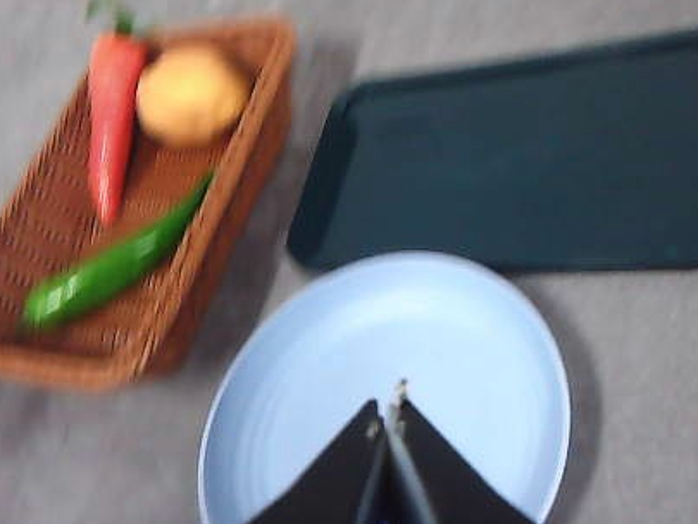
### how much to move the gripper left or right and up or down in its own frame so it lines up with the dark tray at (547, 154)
9.5 centimetres right, then 2.9 centimetres down.

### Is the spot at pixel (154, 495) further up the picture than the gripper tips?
No.

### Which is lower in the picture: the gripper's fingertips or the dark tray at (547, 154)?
The gripper's fingertips.

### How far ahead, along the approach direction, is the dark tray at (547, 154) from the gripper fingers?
33.5 centimetres.

